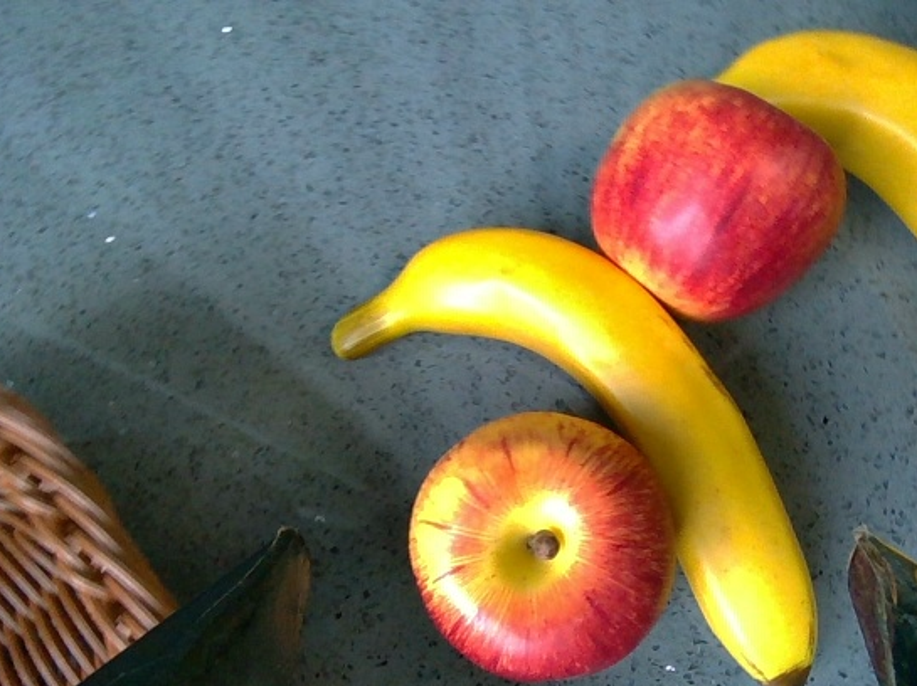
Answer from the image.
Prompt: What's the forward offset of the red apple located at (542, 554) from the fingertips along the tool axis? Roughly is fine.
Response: Estimated 2 in.

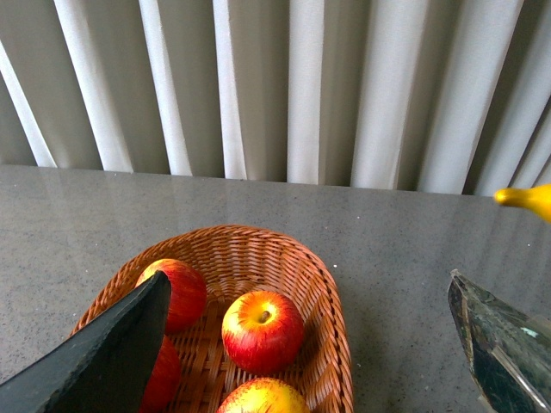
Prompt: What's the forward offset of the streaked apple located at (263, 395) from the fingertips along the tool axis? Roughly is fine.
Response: Estimated 2 in.

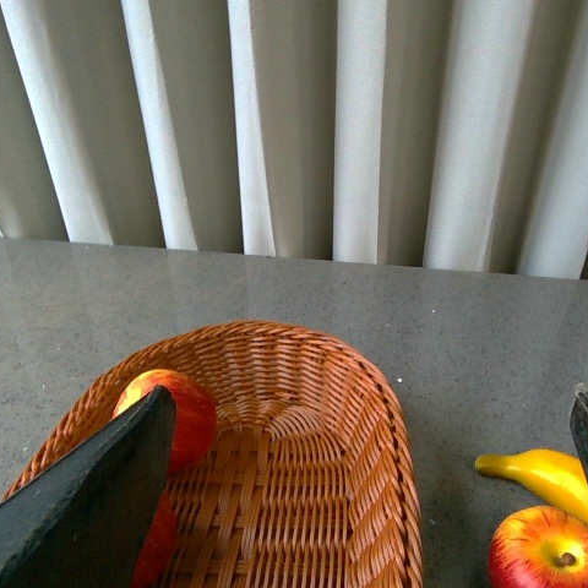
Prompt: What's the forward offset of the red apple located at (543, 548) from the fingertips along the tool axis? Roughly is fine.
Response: Estimated 3 in.

